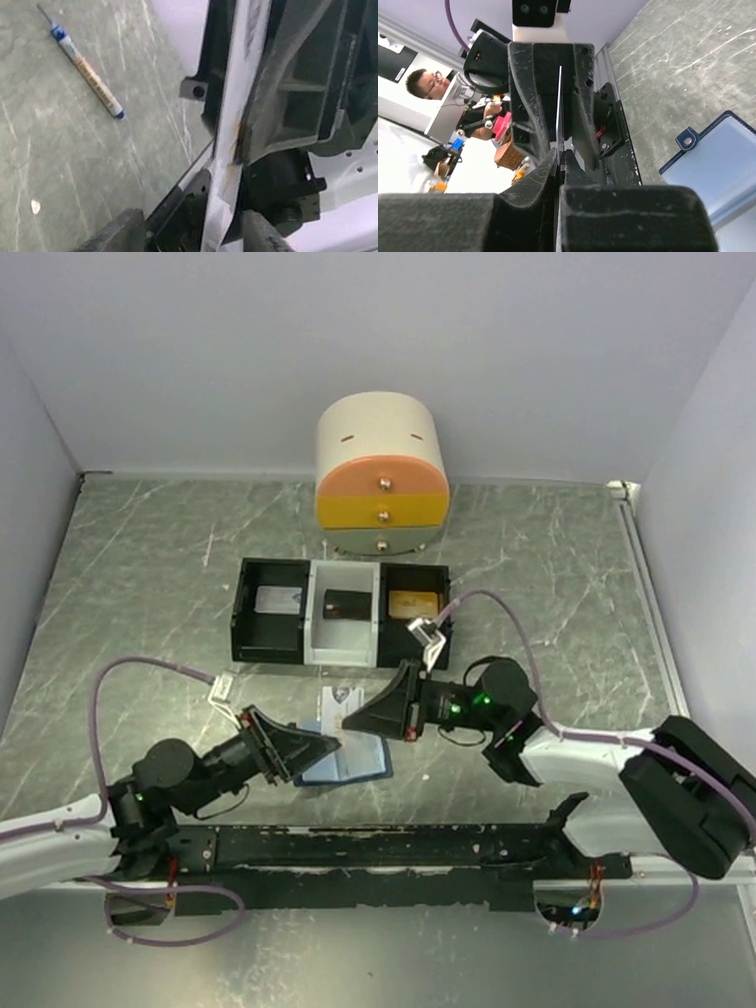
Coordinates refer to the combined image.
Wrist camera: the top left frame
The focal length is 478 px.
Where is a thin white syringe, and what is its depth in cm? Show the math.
Pixel: (83, 62)
Edge pixels: (38, 5), (121, 117)
Apparent size = √((121 - 38)² + (117 - 5)²) = 139 px
Actual size ≈ 12.6 cm
Depth = focal length × actual size / apparent size = 478 × 12.6 / 139 = 43.3 cm
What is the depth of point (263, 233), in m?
0.12
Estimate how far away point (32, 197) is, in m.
0.33
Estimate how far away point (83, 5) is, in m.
0.50
